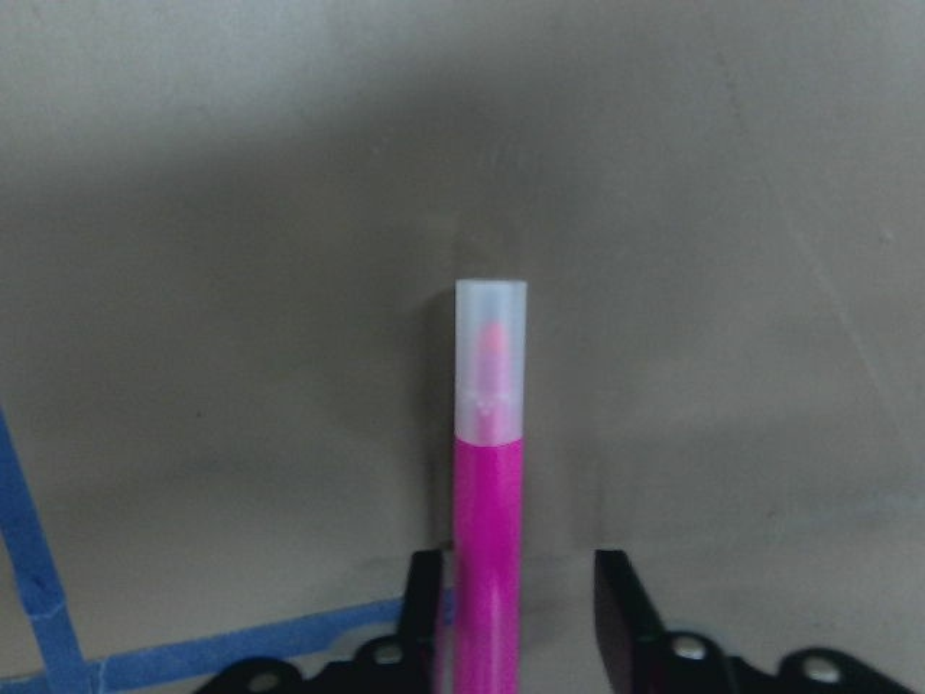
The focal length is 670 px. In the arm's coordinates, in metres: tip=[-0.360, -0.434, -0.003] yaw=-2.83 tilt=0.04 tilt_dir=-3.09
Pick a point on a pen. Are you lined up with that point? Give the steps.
Pen: pixel (489, 304)
Where the gripper would land: (518, 590)
Offset right in the picture ≈ -0.006 m
Offset up in the picture ≈ 0.069 m
Picture right, in the arm's axes = (cos(yaw), sin(yaw)) = (cos(-2.83), sin(-2.83)) = (-0.952, -0.307)
Picture up, in the arm's axes = (-sin(yaw), cos(yaw)) = (0.307, -0.952)
Move = offset right * picture right + offset up * picture up = -0.006 * (-0.952, -0.307) + 0.069 * (0.307, -0.952) = (0.027, -0.064) m
Goal = tip + move = (-0.360, -0.434) + (0.027, -0.064) = (-0.333, -0.498) m
Distance to move = sqrt(0.027^2 + (-0.064)^2) = 0.069 m
Lined up (within 0.02 m)? 0.069 >= 0.02, so no
